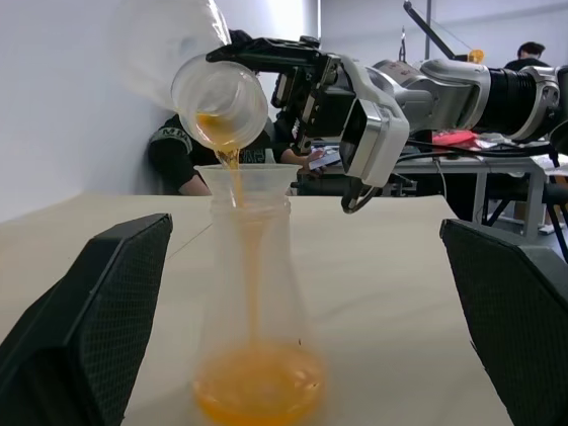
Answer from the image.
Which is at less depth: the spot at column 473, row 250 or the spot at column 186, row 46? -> The closer one is the spot at column 473, row 250.
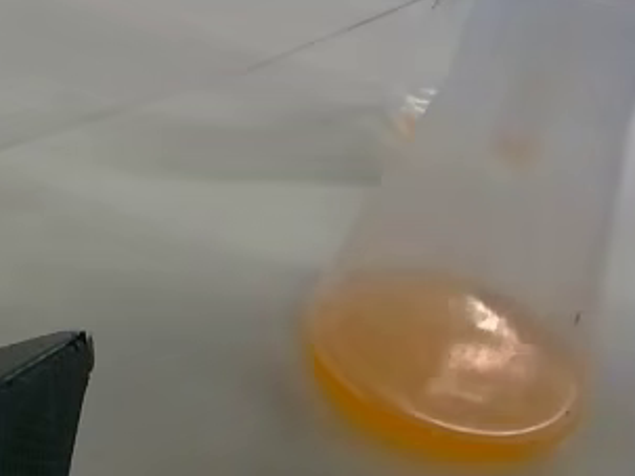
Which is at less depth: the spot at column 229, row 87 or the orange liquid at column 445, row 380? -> The closer one is the orange liquid at column 445, row 380.
